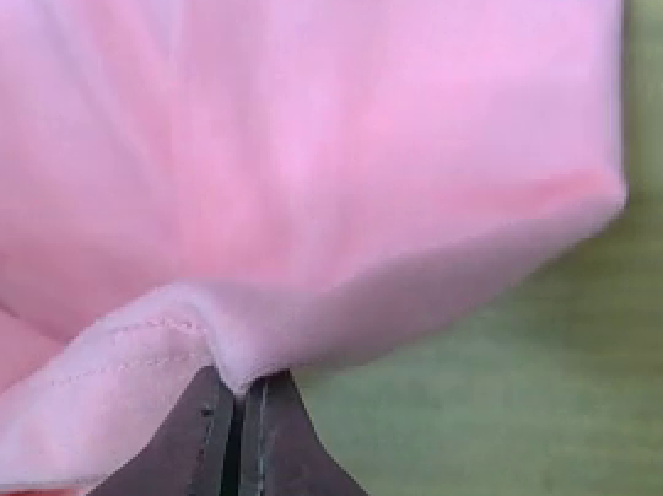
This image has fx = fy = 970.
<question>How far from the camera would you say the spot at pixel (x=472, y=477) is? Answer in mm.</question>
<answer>~236 millimetres</answer>
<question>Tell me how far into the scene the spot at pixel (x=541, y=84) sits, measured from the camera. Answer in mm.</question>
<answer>~213 millimetres</answer>
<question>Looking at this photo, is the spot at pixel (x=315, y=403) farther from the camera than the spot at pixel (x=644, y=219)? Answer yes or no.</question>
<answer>yes</answer>
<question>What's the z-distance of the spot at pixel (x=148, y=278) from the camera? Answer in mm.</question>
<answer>~243 millimetres</answer>
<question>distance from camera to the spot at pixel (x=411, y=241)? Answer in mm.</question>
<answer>~220 millimetres</answer>
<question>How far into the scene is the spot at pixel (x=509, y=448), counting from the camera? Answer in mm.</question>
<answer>~232 millimetres</answer>
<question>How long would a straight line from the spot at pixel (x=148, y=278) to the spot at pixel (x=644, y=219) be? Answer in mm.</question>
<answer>~118 millimetres</answer>
